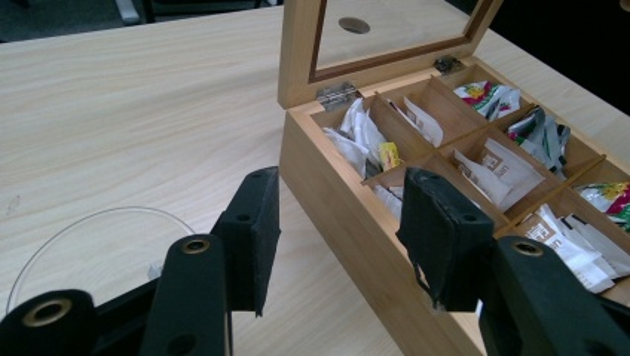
[request] Compute the depth of the spot at 409,325 in camera coordinates.
A) 412 mm B) 198 mm
[reply] B)
[request] The spot at 602,232 or the spot at 251,55: which one is nearer the camera?
A) the spot at 602,232 B) the spot at 251,55
[reply] A)
[request] Does the spot at 407,110 lie farther from the camera than the spot at 312,319?
A) Yes B) No
[reply] A)
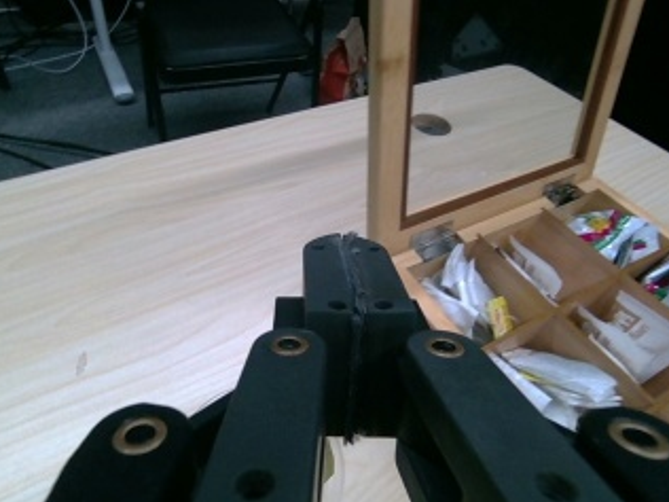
[request] Compute the depth of the spot at 49,390 in camera coordinates.
A) 123 mm B) 283 mm C) 81 mm D) 187 mm
[reply] B)
[request] The spot at 441,193 or the spot at 176,115: which one is nearer the camera?
A) the spot at 441,193 B) the spot at 176,115
[reply] A)
[request] Does the spot at 28,354 lie farther from the camera than the spot at 314,138?
A) Yes B) No
[reply] B)
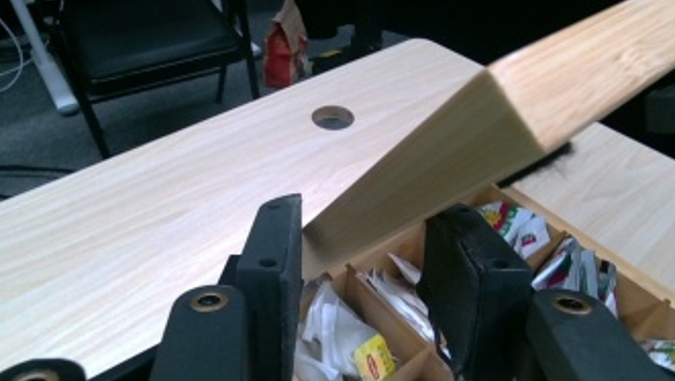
[request] Compute the depth of the spot at 158,212 in camera coordinates.
A) 403 mm B) 241 mm
[reply] A)
[request] The spot at 451,190 or the spot at 1,245: which one is nearer the camera?
A) the spot at 451,190 B) the spot at 1,245
[reply] A)
[request] Does the spot at 616,45 lie farther from the camera than the spot at 56,269?
A) No B) Yes
[reply] A)
